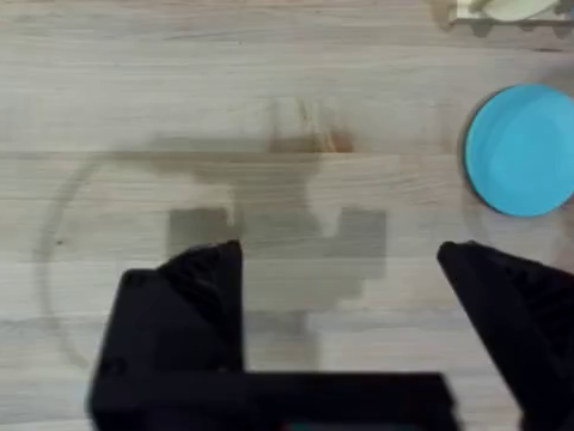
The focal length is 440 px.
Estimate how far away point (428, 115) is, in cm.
38.1
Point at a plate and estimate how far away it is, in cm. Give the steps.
Position in the image: (527, 151)
Edges: (524, 84), (524, 216)
Size in the image = 216 - 84 = 132 px
Physical size ≈ 11.5 cm
Distance from the camera = focal length · physical size / size in the image = 440 · 11.5 / 132 = 38.3 cm
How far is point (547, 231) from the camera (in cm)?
39.9
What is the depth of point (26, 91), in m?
0.353
